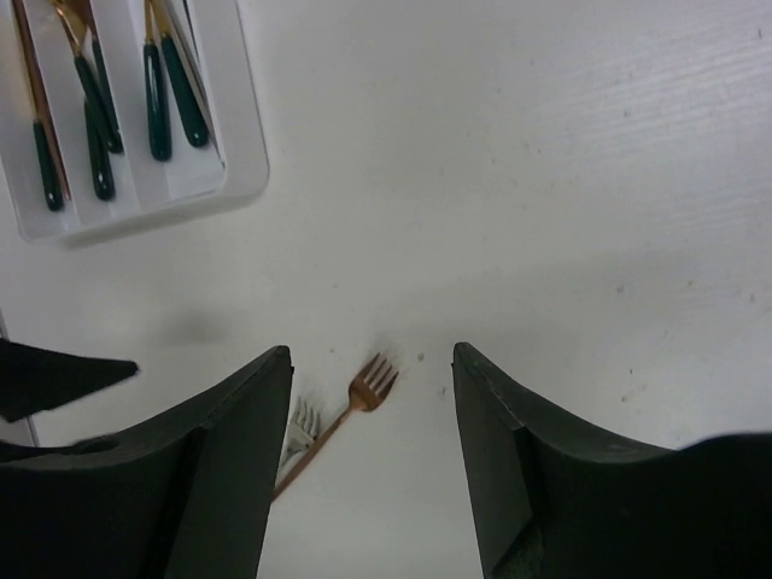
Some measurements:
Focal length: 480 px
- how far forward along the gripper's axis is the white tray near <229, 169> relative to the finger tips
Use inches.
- 7.1 inches
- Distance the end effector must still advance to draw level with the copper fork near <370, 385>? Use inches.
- 3.4 inches
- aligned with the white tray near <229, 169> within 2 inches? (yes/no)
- no
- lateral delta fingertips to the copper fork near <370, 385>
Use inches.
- 0.3 inches to the left
